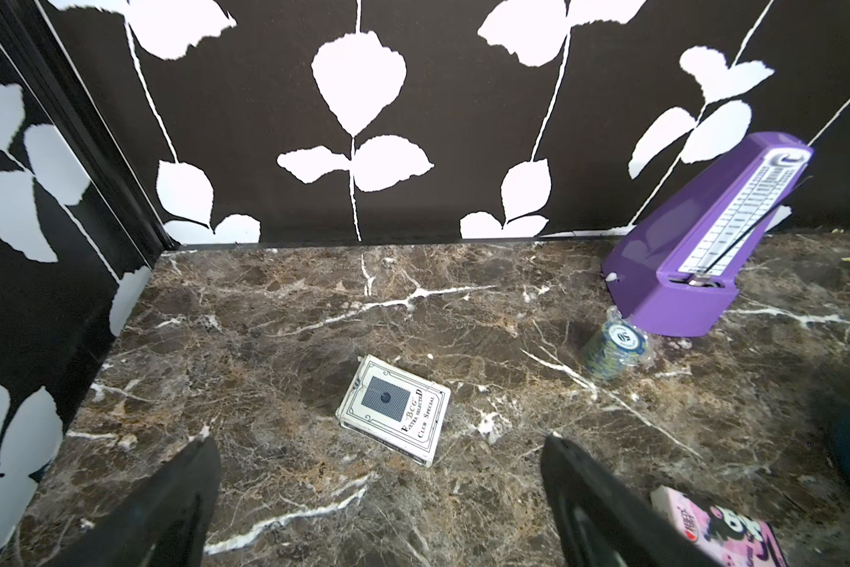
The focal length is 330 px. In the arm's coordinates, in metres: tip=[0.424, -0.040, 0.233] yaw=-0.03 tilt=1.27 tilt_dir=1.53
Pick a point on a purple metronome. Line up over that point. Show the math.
Purple metronome: pixel (671, 268)
Where the gripper would land: (374, 560)
Offset right in the image ≈ 0.316 m
Offset up in the image ≈ 0.220 m
Image right, in the arm's axes = (cos(yaw), sin(yaw)) = (cos(-0.03), sin(-0.03)) = (1.000, -0.030)
Image up, in the arm's axes = (-sin(yaw), cos(yaw)) = (0.030, 1.000)
Move = offset right × image right + offset up × image up = 0.316 × (1.000, -0.030) + 0.220 × (0.030, 1.000) = (0.323, 0.211) m
Goal = tip + move = (0.424, -0.040) + (0.323, 0.211) = (0.747, 0.171) m
Distance to move = √(0.323² + 0.211²) = 0.386 m
Lined up to begin with (within 0.02 m)? 0.386 ≥ 0.02, so no
